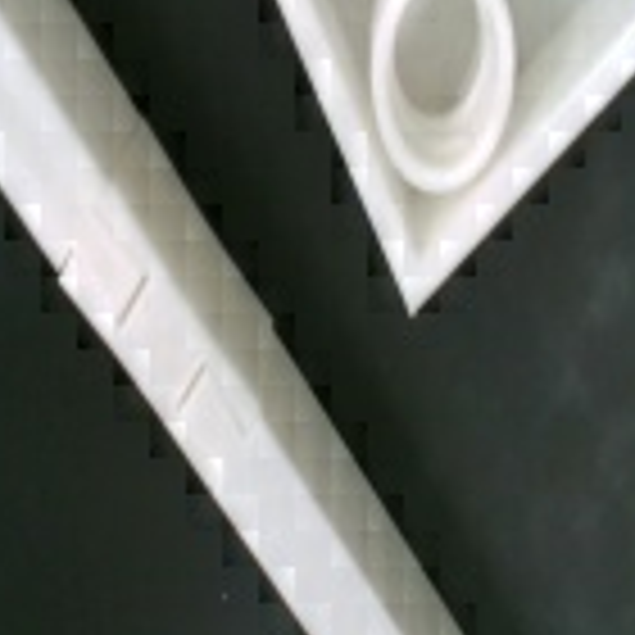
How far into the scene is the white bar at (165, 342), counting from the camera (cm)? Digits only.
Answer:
18.6
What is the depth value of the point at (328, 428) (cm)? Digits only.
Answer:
21.9
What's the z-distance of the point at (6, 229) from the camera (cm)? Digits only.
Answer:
21.2
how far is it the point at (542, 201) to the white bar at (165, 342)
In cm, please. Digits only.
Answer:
10.6
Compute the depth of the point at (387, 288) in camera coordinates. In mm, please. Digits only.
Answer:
210
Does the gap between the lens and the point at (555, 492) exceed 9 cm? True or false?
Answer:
True.
